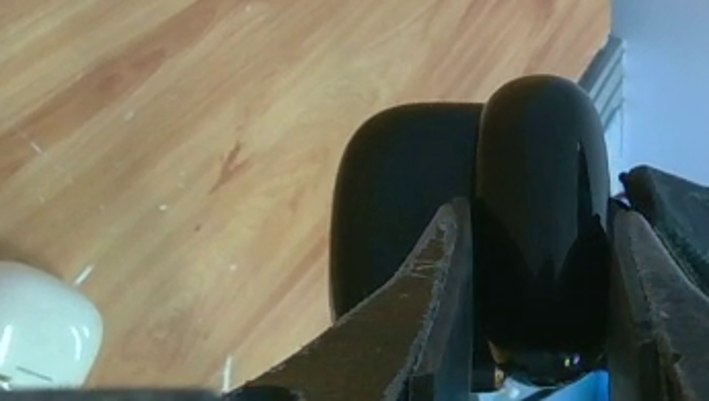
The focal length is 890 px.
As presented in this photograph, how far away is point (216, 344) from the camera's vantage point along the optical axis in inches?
15.51

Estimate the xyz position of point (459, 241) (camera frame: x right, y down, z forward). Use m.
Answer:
(0.015, 0.006, 0.124)

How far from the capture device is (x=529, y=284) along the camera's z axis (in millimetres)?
132

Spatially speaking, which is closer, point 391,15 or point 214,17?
point 214,17

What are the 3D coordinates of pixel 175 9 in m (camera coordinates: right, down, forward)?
(-0.061, -0.068, 0.327)

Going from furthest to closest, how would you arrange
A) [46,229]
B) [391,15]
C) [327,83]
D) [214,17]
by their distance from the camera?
[391,15] → [327,83] → [214,17] → [46,229]

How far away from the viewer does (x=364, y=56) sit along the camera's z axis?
0.44 metres

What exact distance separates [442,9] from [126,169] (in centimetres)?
24.0

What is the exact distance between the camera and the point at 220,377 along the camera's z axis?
40.1cm

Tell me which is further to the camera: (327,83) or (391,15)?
(391,15)

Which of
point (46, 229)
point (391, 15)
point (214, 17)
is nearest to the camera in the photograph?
point (46, 229)

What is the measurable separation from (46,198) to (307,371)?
0.23m

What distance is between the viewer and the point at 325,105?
0.42 meters

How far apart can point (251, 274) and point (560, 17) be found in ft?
1.27

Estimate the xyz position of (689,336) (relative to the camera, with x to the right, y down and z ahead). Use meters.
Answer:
(0.034, 0.014, 0.088)

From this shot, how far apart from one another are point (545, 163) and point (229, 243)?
0.860ft

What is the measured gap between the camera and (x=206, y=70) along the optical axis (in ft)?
1.15

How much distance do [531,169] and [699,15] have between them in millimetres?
748

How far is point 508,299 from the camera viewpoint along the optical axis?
13.3cm

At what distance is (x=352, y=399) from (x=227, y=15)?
0.956 ft

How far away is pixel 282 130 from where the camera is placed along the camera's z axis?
1.310 feet

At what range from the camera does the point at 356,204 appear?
16.2 centimetres
